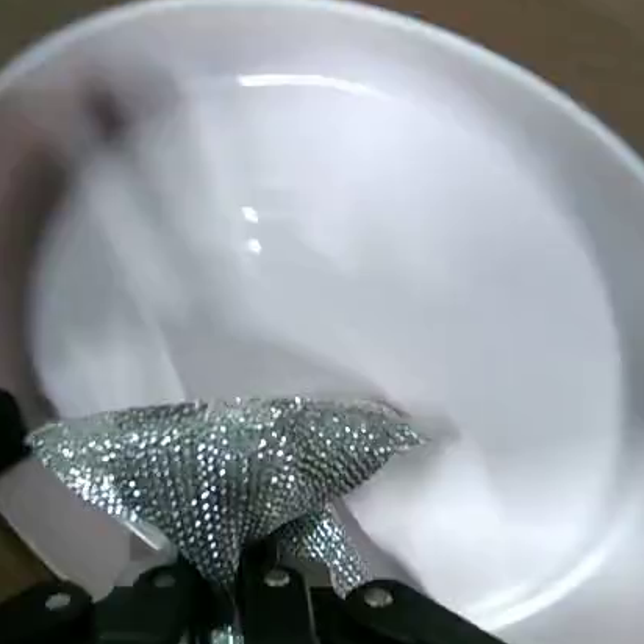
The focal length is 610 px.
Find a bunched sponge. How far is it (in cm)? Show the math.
Position in the image: (224, 466)
Endpoints: (223, 585), (228, 404)
Apparent size = sqrt((228 - 223)^2 + (585 - 404)^2) = 181 px
Physical size ≈ 3.5 cm
Distance from the camera = focal length * physical size / apparent size = 610 * 3.5 / 181 = 11.8 cm
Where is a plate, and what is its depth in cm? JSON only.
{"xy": [397, 266], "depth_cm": 12.4}
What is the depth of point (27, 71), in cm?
12.5
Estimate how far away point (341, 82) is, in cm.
11.2
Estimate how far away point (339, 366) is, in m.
0.140
